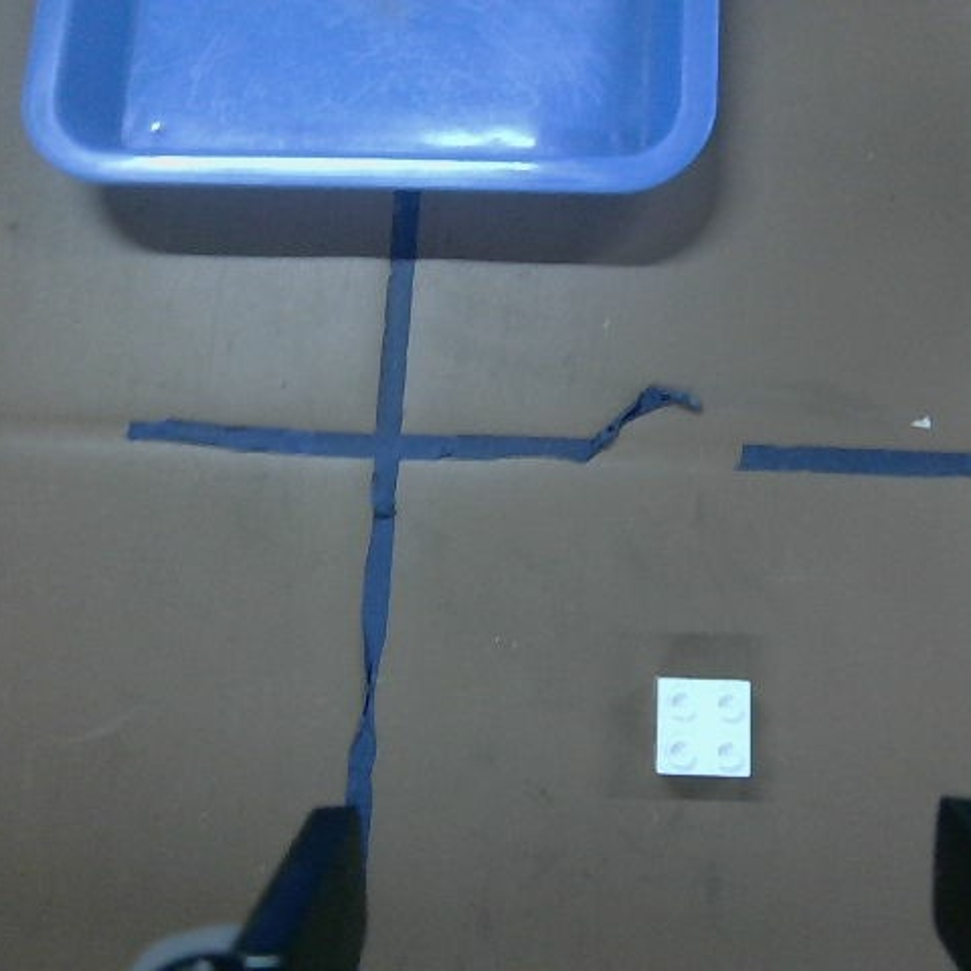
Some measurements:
1. Is the blue tray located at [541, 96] rightward of where the gripper currently is?
no
2. Forward gap along the tool axis between gripper tips and the blue tray (cm)?
approx. 24.4 cm
